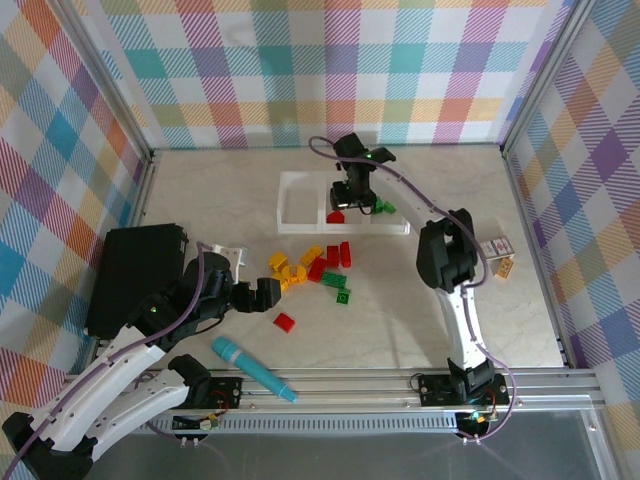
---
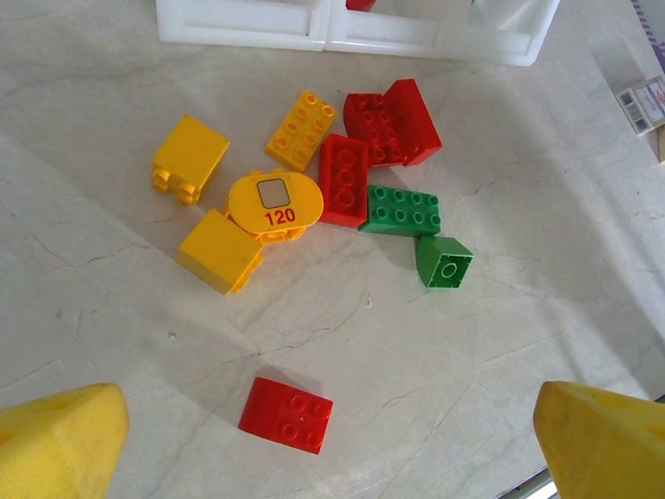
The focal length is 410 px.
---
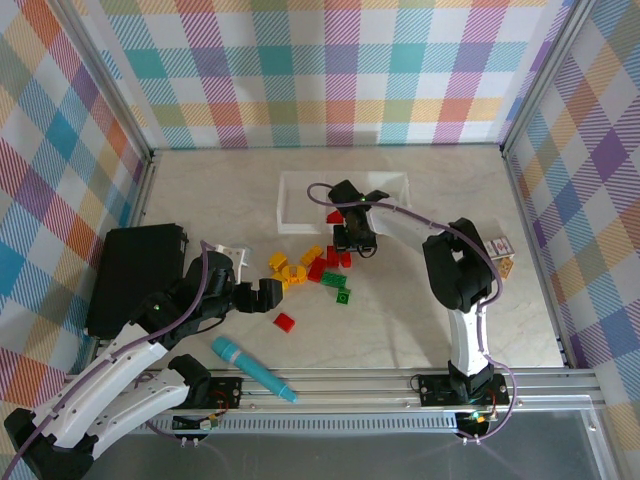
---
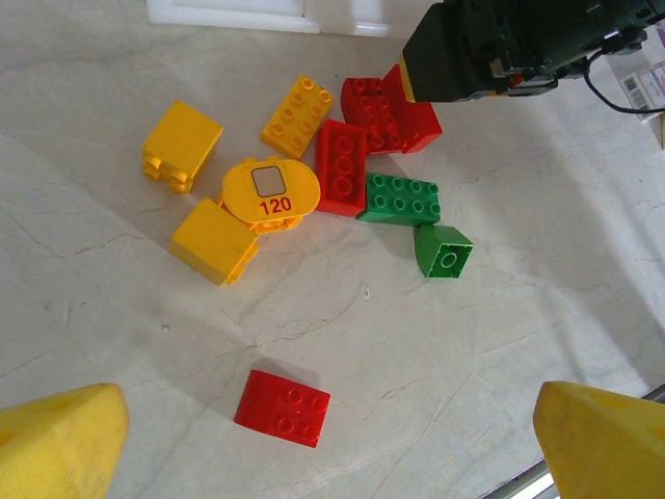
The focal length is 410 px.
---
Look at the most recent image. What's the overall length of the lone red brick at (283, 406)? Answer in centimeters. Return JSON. {"answer_cm": 5.1}
